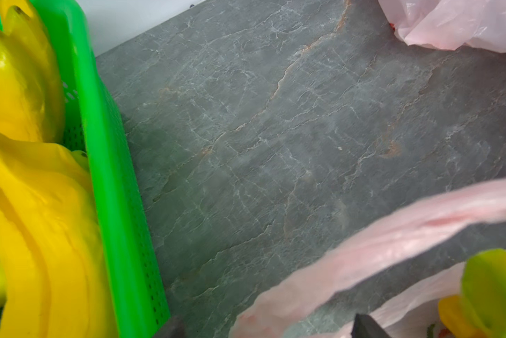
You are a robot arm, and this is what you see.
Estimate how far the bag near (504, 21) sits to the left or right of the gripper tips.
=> 20.3 cm to the right
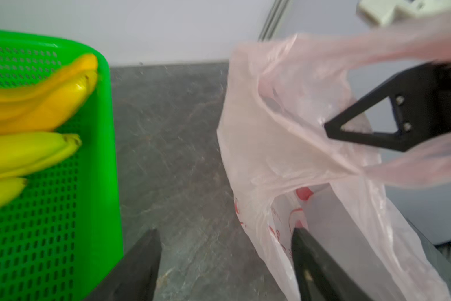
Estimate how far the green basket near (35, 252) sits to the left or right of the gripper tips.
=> 20.2 cm to the left
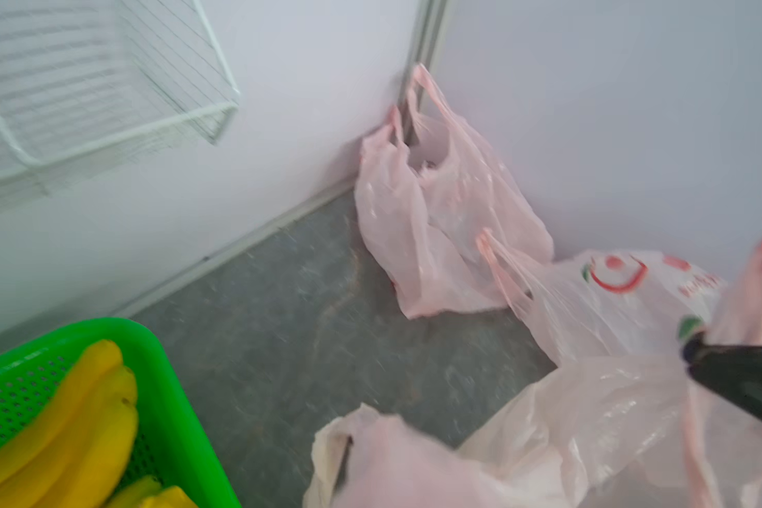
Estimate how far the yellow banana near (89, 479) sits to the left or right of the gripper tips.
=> 20.7 cm to the left
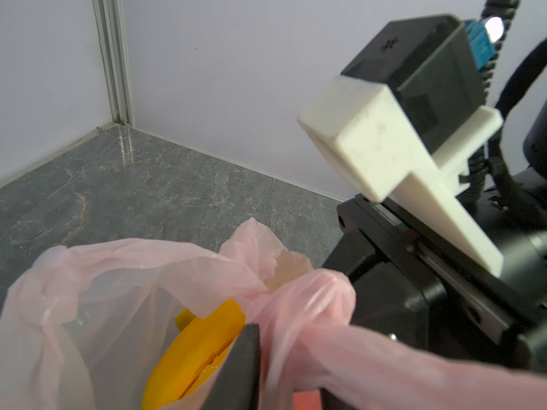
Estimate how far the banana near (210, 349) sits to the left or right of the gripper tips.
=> 5.2 cm to the left
